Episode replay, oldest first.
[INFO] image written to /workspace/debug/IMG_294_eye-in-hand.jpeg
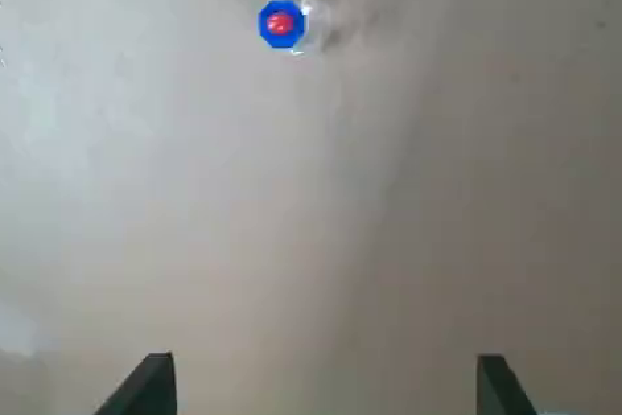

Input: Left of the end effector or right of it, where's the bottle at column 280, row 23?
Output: left
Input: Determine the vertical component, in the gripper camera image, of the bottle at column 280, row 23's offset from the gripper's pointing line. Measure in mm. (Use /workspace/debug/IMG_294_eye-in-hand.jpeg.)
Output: up by 142 mm
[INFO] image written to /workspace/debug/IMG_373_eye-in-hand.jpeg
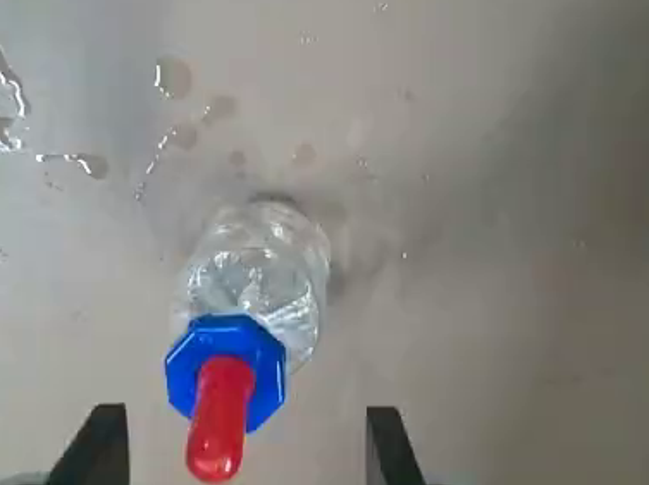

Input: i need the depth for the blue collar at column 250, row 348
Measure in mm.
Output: approximately 191 mm
